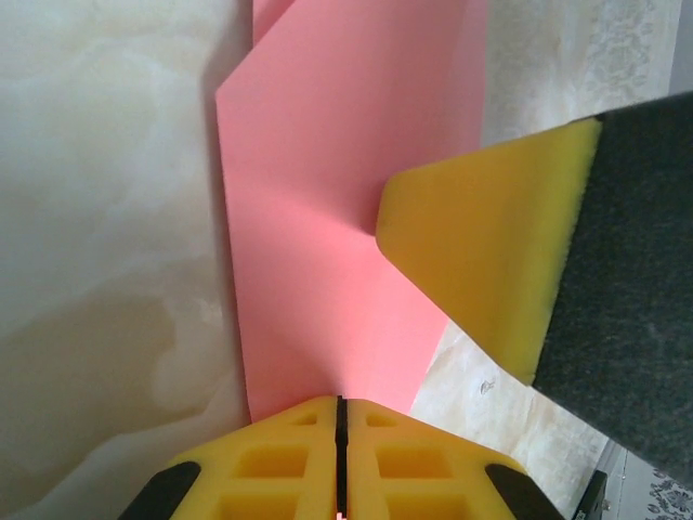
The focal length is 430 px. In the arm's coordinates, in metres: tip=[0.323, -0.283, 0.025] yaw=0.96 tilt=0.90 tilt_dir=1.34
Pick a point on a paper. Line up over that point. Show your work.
Paper: pixel (326, 217)
Where the gripper would land: (309, 404)
Gap right in the image ≈ 0.005 m
Gap up in the image ≈ 0.044 m
Image right, in the arm's axes = (cos(yaw), sin(yaw)) = (cos(0.96), sin(0.96)) = (0.574, 0.819)
Image up, in the arm's axes = (-sin(yaw), cos(yaw)) = (-0.819, 0.574)
Move = gap right * image right + gap up * image up = 0.005 * (0.574, 0.819) + 0.044 * (-0.819, 0.574) = (-0.033, 0.029) m
Target = tip + move = (0.323, -0.283) + (-0.033, 0.029) = (0.290, -0.254) m
Length of the move = sqrt((-0.033)^2 + 0.029^2) = 0.044 m
Already lined up (within 0.02 m)? 0.044 >= 0.02, so no
